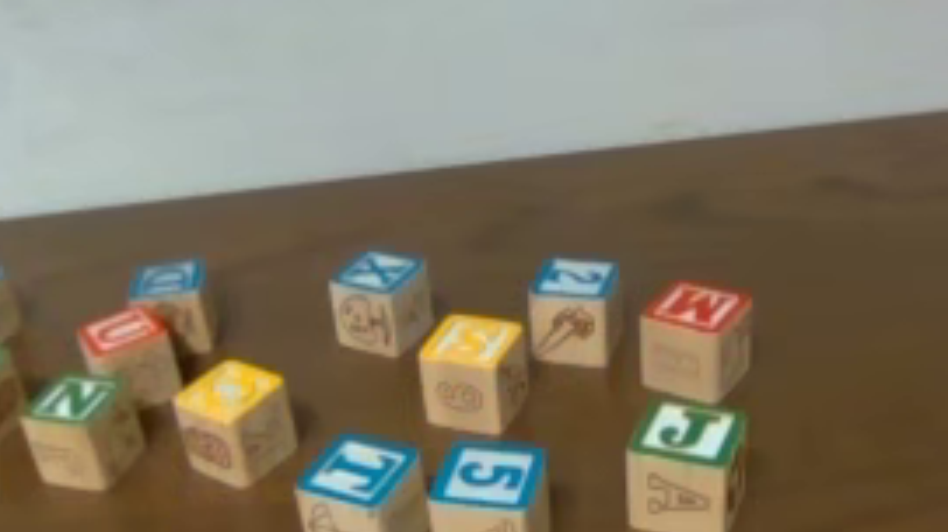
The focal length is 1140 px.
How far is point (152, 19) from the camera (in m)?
0.58
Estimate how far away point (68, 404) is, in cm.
40.6
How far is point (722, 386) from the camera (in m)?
0.40
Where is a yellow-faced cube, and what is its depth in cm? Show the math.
Location: (236, 414)
Endpoints: (218, 364), (255, 477)
Apparent span = sqrt((255 - 218)**2 + (477 - 364)**2) = 119 px
Real span ~ 4.2 cm
Depth = focal length * real span / apparent span = 1140 * 4.2 / 119 = 40.2 cm
